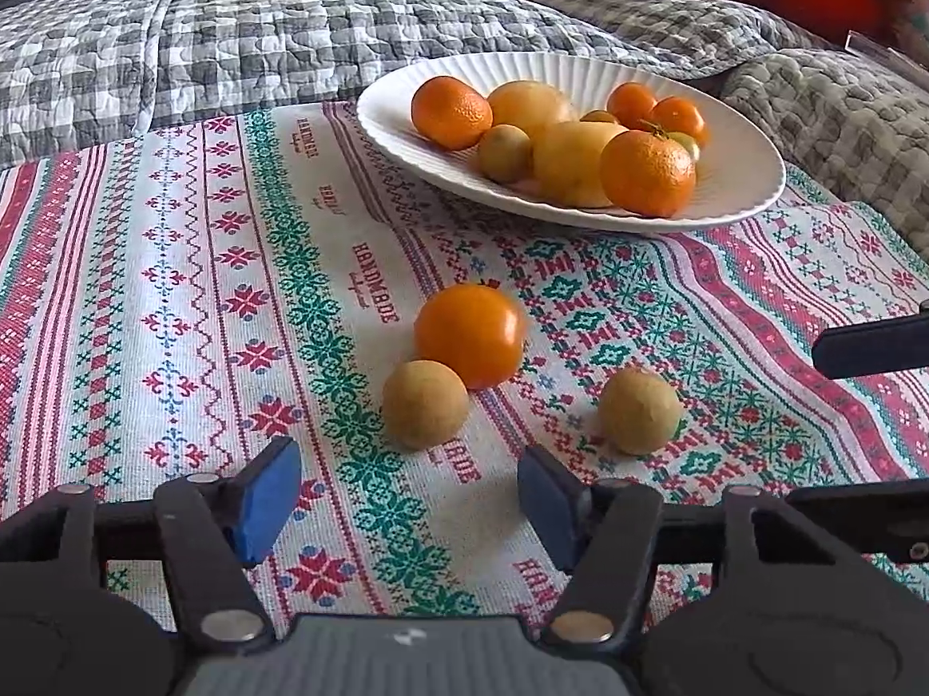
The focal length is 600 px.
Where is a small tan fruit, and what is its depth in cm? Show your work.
Pixel: (504, 157)
Edge pixels: (476, 154), (532, 154)
Apparent size = 532 - 476 = 56 px
Physical size ≈ 2.5 cm
Depth = focal length · physical size / apparent size = 600 · 2.5 / 56 = 26.8 cm
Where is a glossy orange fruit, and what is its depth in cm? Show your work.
Pixel: (473, 330)
Edge pixels: (425, 303), (520, 362)
Apparent size = √((520 - 425)² + (362 - 303)²) = 112 px
Physical size ≈ 3.5 cm
Depth = focal length · physical size / apparent size = 600 · 3.5 / 112 = 18.8 cm
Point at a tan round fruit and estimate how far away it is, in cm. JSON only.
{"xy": [637, 409], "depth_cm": 16.1}
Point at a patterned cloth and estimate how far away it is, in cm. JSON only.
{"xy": [117, 315], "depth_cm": 20.5}
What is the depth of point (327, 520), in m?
0.15
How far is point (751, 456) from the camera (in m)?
0.16
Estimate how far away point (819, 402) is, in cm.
17.8
